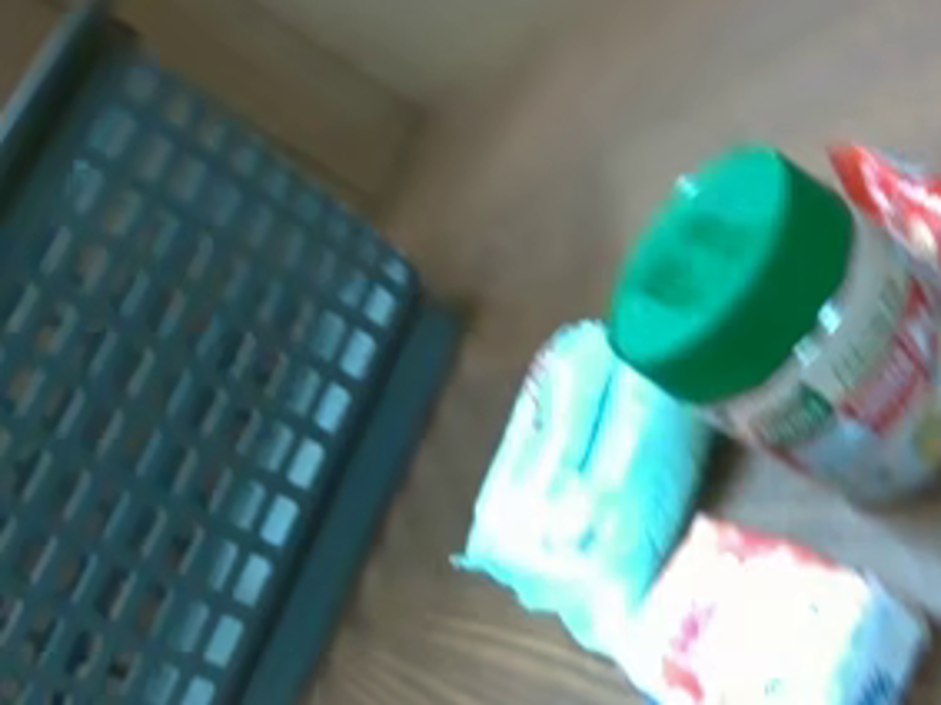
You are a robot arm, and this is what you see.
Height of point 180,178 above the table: 18.8 centimeters.
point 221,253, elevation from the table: 15.0 centimeters.
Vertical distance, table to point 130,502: 13.2 centimeters.
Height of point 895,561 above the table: 0.0 centimeters.
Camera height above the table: 21.0 centimeters.
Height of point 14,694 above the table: 14.0 centimeters.
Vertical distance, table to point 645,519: 1.8 centimeters.
